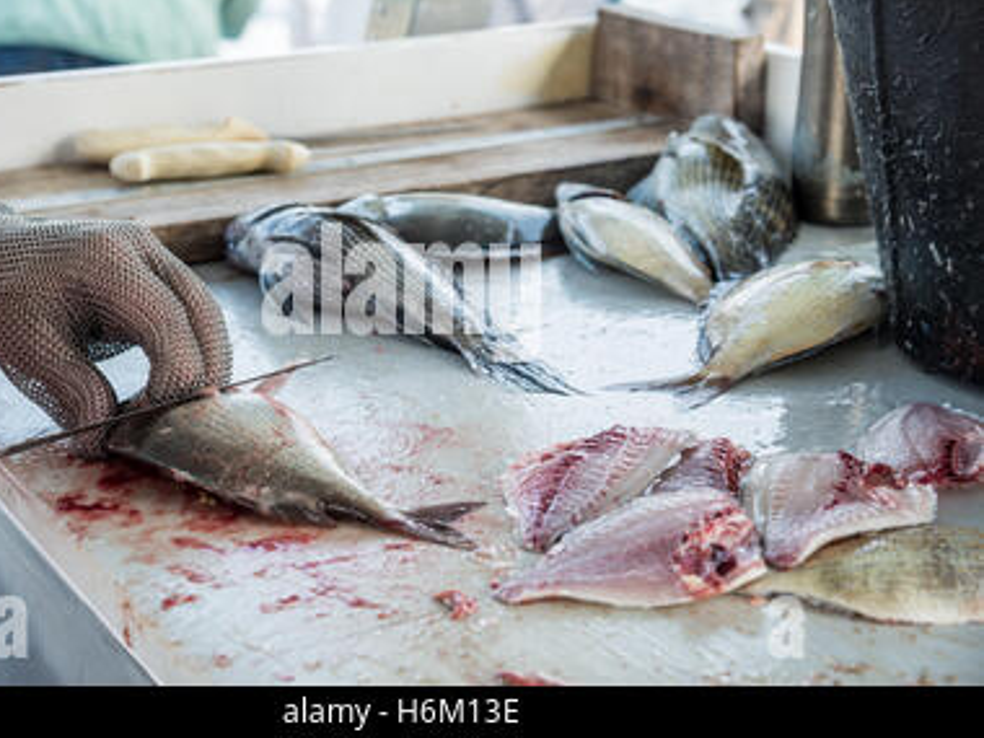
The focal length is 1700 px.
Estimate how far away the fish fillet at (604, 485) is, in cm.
68.9
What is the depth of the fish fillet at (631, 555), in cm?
62.2
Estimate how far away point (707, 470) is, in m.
0.695
